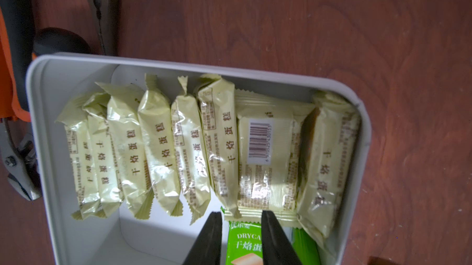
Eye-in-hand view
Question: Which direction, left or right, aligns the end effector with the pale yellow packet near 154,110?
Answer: Left

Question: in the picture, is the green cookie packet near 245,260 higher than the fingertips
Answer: No

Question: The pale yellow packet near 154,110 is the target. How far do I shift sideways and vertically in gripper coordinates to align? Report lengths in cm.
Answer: Left: 5.6 cm / up: 4.7 cm

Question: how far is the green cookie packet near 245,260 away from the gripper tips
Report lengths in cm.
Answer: 7.4 cm

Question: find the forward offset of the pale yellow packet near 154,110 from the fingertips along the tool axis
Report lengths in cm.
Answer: 3.6 cm

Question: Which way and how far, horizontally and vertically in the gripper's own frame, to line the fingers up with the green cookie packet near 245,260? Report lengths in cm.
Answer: Left: 0.1 cm / down: 7.1 cm

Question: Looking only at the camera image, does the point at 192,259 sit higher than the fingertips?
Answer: No

